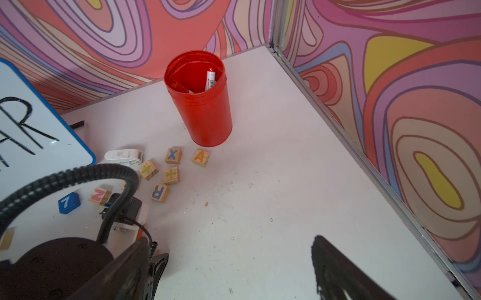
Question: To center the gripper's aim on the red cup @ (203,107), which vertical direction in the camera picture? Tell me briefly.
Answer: Up, as the camera sees it.

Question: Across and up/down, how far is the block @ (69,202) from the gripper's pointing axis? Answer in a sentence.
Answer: It's 34.1 centimetres left and 16.0 centimetres down.

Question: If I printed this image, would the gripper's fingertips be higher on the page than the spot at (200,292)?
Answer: Yes.

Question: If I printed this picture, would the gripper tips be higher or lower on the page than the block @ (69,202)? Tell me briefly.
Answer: In the picture, the gripper tips appear lower than the block @ (69,202).

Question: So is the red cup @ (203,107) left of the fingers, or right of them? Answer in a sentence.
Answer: The answer is left.

